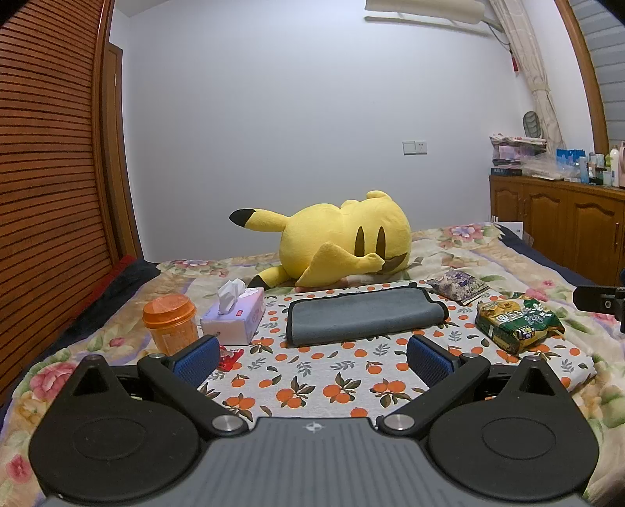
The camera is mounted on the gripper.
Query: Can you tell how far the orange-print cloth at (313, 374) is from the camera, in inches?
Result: 16.2 inches
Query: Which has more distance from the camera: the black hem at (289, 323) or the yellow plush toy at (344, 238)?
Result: The yellow plush toy
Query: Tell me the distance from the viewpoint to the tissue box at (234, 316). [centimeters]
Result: 50.2 centimeters
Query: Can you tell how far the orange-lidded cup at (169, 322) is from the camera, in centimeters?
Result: 34.8 centimeters
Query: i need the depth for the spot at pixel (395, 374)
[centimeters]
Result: 38.8 centimeters
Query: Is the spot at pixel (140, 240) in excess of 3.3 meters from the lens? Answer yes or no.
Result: No
